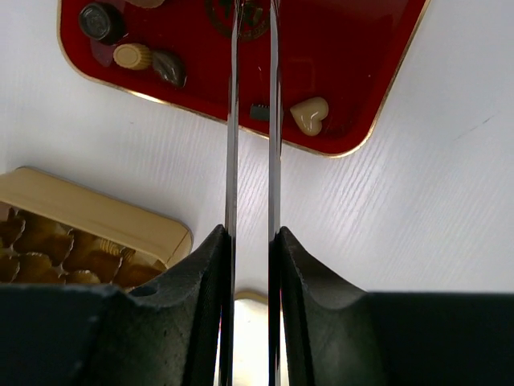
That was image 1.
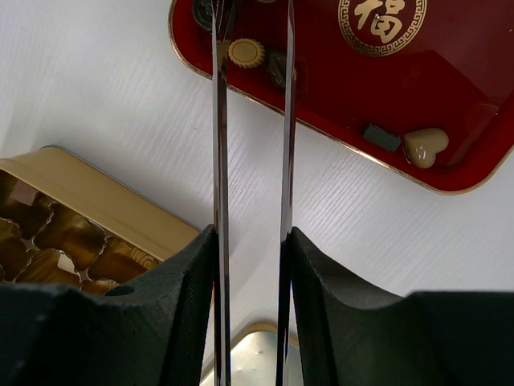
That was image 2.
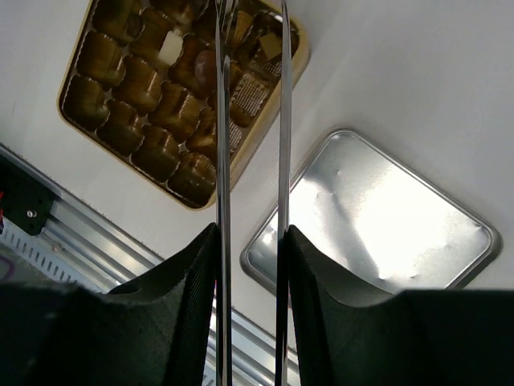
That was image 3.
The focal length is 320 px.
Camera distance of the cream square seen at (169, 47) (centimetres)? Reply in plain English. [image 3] Looking through the camera, the cream square seen at (169, 47) is about 28.9 cm away.
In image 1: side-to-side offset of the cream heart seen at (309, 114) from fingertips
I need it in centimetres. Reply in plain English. The off-center distance of the cream heart seen at (309, 114) from the gripper centerline is 4.0 cm to the right.
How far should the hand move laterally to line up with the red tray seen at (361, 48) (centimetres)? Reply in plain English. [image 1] The side offset from the fingertips to the red tray seen at (361, 48) works out to 7.7 cm to the right.
